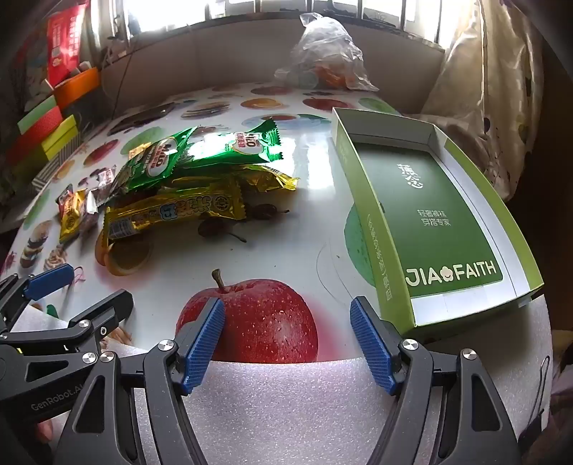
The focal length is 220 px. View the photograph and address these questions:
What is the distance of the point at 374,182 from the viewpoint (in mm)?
185

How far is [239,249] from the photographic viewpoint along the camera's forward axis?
147 millimetres

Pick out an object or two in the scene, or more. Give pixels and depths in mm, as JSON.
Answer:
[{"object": "green box", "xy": [441, 218], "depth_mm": 158}, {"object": "table", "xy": [308, 222], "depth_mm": 160}, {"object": "snack packets", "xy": [186, 179], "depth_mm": 151}]

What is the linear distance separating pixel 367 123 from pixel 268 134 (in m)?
0.141

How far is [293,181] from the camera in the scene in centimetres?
16.5

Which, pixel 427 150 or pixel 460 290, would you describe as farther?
pixel 427 150

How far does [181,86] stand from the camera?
460 mm

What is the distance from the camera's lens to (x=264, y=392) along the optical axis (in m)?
0.090

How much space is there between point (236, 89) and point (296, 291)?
0.507 meters

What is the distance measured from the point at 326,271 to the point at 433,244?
9.0 cm

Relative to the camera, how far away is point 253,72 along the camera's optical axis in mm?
458

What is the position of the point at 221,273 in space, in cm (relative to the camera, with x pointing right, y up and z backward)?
(-4.1, -1.9, -13.6)

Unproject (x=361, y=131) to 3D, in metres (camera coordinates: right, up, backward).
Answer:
(0.093, 0.139, -0.236)

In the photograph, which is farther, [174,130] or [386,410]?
[174,130]

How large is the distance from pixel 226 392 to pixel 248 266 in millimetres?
78

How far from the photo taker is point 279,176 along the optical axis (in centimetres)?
16.3

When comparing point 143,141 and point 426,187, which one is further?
point 143,141

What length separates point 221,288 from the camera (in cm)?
13.0
